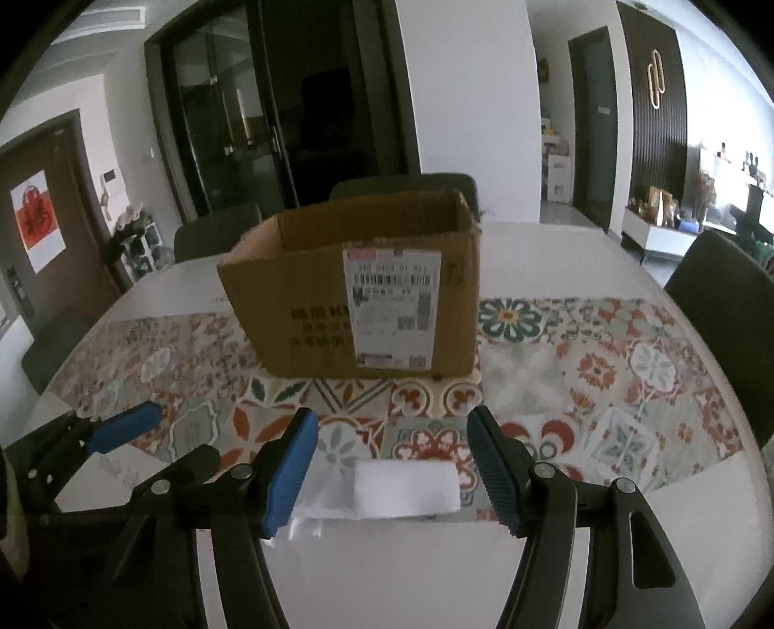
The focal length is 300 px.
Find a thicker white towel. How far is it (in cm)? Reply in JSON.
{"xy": [391, 487], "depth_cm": 19.3}
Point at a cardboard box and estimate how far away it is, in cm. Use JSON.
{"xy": [407, 249], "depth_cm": 21.1}
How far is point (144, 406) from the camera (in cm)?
13.3
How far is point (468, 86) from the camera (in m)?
0.952
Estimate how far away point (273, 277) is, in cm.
23.6
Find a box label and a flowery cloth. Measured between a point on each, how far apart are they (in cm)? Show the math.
Box label: at (391, 285), depth ≈ 23.3 cm
Flowery cloth: at (605, 392), depth ≈ 24.9 cm
Difference across the image ≈ 24.5 cm
Depth difference = 24.9 − 23.3 = 1.6 cm
Straight-line distance = √(difference across the image² + depth difference²) = √(24.5² + 1.6²) = 24.6 cm
